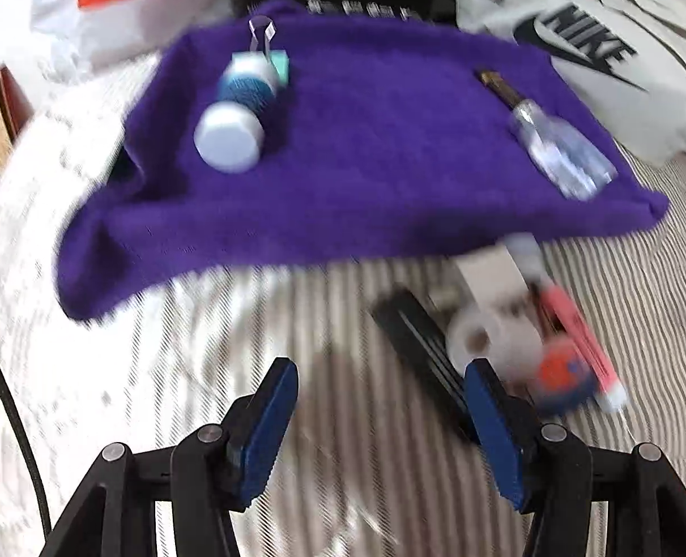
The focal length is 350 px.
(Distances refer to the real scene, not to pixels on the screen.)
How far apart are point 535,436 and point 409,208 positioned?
104mm

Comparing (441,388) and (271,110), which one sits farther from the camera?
(271,110)

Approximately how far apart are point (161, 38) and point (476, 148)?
1.031ft

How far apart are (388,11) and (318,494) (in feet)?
1.37

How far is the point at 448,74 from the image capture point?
9.99 inches

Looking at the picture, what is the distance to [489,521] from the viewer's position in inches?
4.52

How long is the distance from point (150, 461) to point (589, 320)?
21.5cm

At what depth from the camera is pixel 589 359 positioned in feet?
0.44

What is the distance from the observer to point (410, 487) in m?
0.12

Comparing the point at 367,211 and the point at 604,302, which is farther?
the point at 604,302

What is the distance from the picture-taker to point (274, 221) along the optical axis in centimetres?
14.2

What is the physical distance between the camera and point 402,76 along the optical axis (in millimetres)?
244

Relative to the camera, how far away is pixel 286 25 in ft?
0.75

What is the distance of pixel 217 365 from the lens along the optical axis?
14.4 centimetres

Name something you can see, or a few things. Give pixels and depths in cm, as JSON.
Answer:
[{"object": "lotion bottle", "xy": [239, 116], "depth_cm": 16.3}, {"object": "towel", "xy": [375, 167], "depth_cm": 19.4}]

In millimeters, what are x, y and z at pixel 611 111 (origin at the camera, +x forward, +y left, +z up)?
(237, -259, 167)

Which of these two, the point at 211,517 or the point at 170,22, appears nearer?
the point at 211,517

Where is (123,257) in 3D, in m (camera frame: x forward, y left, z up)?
(0.143, 0.106, 0.010)
